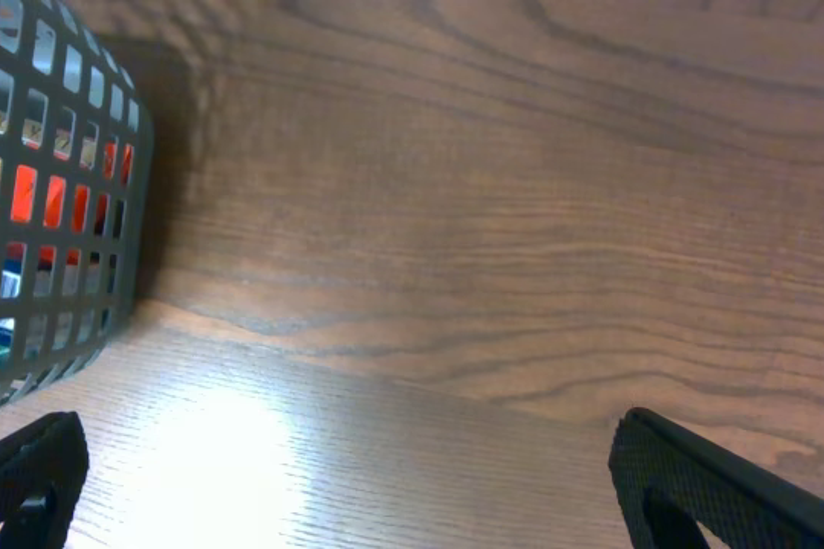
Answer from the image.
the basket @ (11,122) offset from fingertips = 149 mm to the left, 42 mm up and 149 mm forward
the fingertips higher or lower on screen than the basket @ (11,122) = lower
